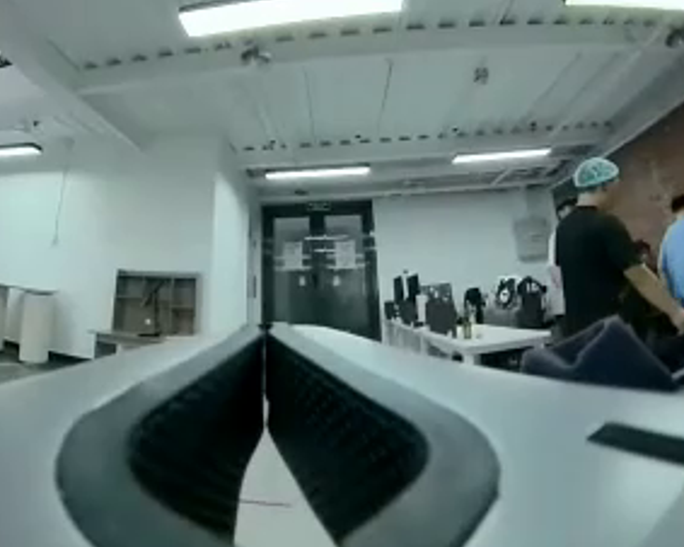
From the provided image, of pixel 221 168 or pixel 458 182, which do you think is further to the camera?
pixel 458 182

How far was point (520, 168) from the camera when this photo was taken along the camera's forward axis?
492.5 centimetres

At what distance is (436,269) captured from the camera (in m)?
5.41

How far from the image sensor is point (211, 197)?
340.0 cm

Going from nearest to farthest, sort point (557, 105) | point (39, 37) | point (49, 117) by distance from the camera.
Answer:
point (39, 37) < point (49, 117) < point (557, 105)

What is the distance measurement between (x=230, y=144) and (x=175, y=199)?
3.418 feet

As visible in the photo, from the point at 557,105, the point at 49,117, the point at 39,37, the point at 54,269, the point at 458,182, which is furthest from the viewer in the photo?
the point at 458,182

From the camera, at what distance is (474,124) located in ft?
12.95

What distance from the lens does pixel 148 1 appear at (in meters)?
1.57

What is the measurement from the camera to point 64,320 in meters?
3.21

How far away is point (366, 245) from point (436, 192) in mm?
1312

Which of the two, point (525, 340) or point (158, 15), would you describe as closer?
point (158, 15)

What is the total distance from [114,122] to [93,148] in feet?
2.89

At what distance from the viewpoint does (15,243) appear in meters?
3.21

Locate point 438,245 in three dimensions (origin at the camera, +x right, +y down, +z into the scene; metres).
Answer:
(1.407, -0.366, 5.428)

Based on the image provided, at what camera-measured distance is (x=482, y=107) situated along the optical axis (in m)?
3.55

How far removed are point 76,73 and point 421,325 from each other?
3863 millimetres

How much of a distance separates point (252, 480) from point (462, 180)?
459.2 centimetres

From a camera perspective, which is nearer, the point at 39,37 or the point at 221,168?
the point at 39,37

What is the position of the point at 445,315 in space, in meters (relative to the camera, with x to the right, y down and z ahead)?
(0.798, 0.341, 2.955)

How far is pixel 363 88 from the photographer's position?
298.9 cm

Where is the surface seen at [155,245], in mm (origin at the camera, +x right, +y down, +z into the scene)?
(-1820, -193, 3320)

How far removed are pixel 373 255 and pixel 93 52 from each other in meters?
4.42
